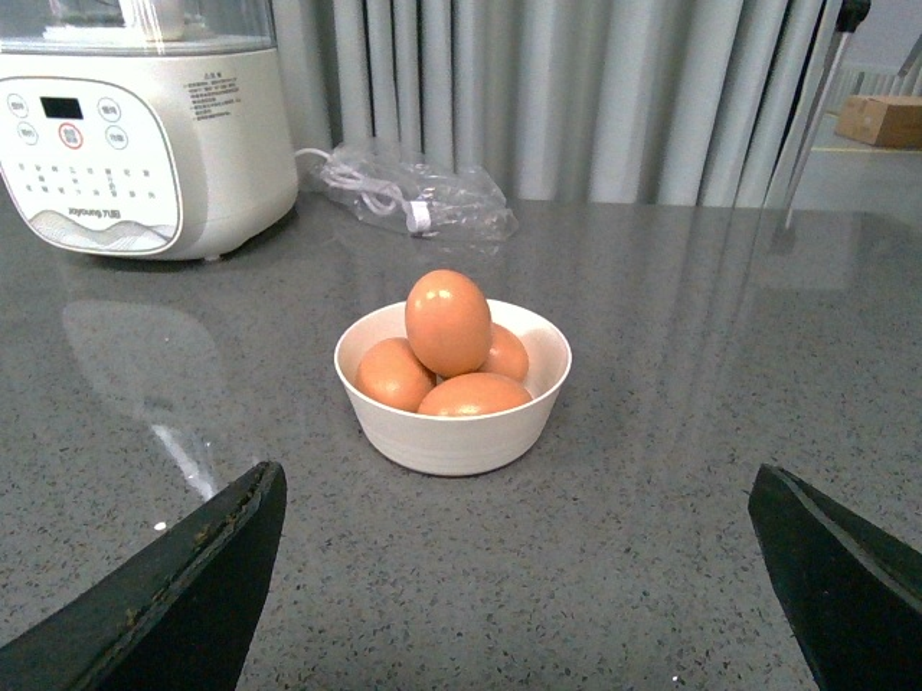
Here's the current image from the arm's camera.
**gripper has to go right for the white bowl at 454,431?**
no

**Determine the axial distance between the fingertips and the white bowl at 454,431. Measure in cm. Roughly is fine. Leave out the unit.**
12

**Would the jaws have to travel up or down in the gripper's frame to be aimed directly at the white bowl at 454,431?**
down

